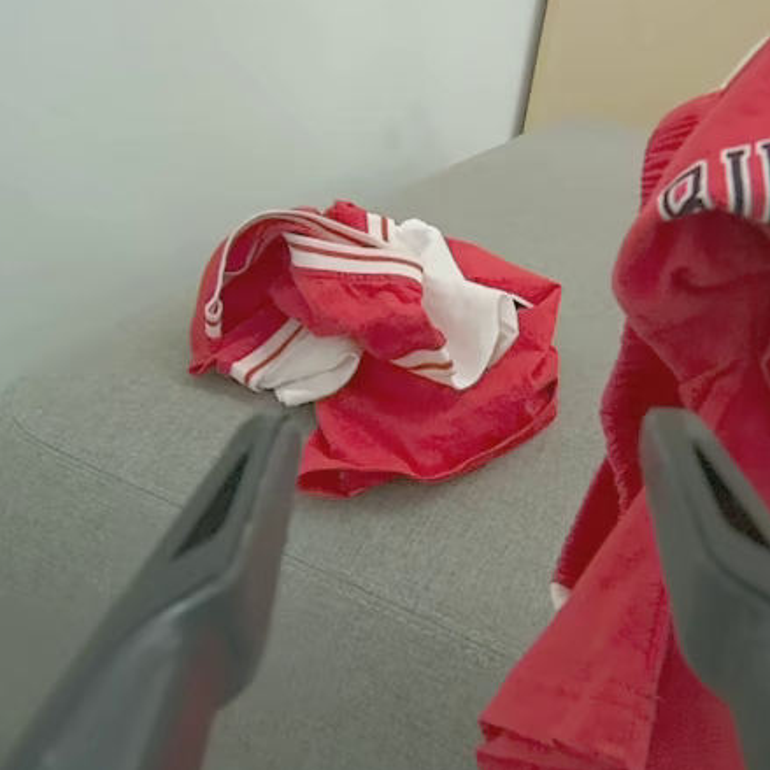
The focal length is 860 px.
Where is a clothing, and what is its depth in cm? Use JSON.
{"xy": [367, 320], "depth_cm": 42.5}
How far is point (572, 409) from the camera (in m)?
0.488
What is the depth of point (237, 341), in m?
0.477
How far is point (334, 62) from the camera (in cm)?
104.8
